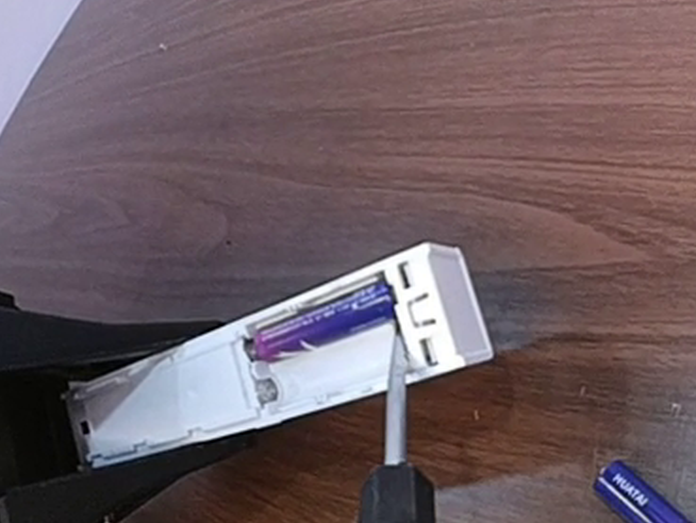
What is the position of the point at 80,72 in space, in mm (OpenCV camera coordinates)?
(-238, -166, 517)

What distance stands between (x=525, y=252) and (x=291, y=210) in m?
0.108

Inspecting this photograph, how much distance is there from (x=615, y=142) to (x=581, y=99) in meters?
0.024

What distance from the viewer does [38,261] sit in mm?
392

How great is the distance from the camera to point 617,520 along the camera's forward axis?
0.144 m

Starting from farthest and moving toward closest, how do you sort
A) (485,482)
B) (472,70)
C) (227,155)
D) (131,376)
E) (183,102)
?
(183,102) > (227,155) > (472,70) > (131,376) > (485,482)

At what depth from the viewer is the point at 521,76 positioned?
22.8 cm

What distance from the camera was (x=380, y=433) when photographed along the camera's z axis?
0.641 feet

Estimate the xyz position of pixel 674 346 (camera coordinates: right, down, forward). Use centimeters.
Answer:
(8.7, 2.3, 15.5)

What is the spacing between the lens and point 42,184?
448mm

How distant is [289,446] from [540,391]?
89 millimetres

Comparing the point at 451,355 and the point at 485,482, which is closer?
the point at 451,355

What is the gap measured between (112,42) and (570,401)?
48.4 cm

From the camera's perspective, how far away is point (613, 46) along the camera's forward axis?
0.209 metres

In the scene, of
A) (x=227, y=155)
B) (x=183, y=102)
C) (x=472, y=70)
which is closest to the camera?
(x=472, y=70)

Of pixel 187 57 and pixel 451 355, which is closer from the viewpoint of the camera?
pixel 451 355

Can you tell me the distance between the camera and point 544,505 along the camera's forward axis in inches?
6.17

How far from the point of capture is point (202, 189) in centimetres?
31.1

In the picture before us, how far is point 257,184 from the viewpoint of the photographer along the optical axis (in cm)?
28.8

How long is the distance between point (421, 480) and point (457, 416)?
7.9 cm

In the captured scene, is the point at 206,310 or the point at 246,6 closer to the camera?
the point at 206,310

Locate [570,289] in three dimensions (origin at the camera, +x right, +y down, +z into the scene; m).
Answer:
(0.065, 0.008, 0.180)

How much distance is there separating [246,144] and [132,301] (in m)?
0.095
